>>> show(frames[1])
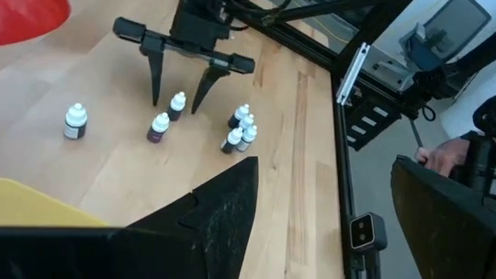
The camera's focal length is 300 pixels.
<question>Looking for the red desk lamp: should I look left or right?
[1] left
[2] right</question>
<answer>[1]</answer>
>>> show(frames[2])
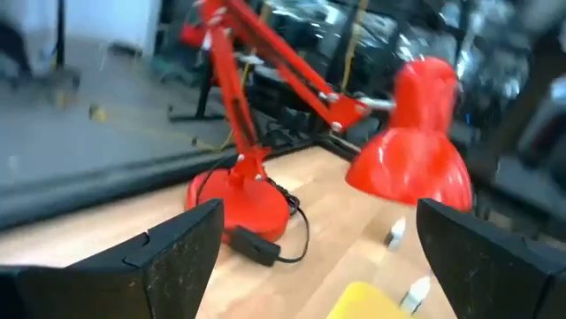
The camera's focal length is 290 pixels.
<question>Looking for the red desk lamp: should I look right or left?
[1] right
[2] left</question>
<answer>[1]</answer>
